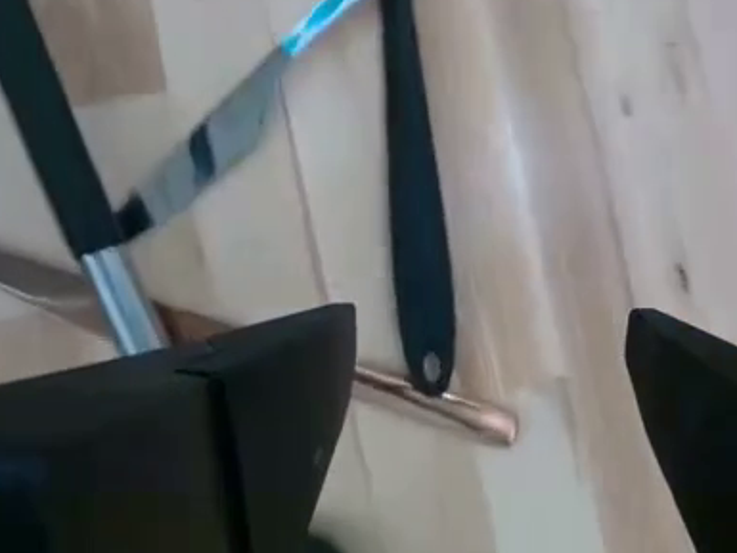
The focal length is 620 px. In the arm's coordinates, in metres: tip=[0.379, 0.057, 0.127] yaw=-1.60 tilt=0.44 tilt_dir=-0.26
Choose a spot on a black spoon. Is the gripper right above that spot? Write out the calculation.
Black spoon: at (427, 274)
Where the gripper would land: (424, 296)
Gap right in the image ≈ 0.001 m
Gap up in the image ≈ 0.009 m
Image right, in the arm's axes = (cos(yaw), sin(yaw)) = (cos(-1.60), sin(-1.60)) = (-0.029, -1.000)
Image up, in the arm's axes = (-sin(yaw), cos(yaw)) = (1.000, -0.029)
Move = gap right × image right + gap up × image up = 0.001 × (-0.029, -1.000) + 0.009 × (1.000, -0.029) = (0.009, -0.001) m
New position = tip + move = (0.379, 0.057) + (0.009, -0.001) = (0.388, 0.056) m
Length of the move = √(0.009² + (-0.001)²) = 0.009 m
Lined up (within 0.02 m)? 0.009 < 0.02, so yes
